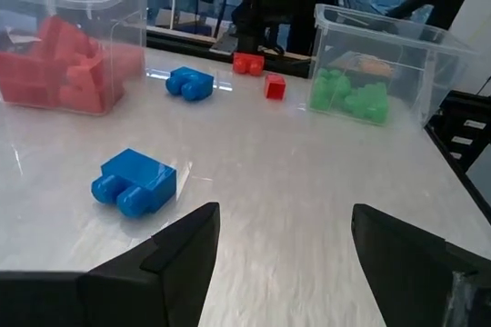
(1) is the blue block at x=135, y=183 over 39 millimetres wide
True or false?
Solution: true
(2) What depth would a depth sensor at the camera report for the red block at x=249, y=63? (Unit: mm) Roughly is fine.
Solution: 610 millimetres
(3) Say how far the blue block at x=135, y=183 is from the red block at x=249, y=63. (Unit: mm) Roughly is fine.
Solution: 419 millimetres
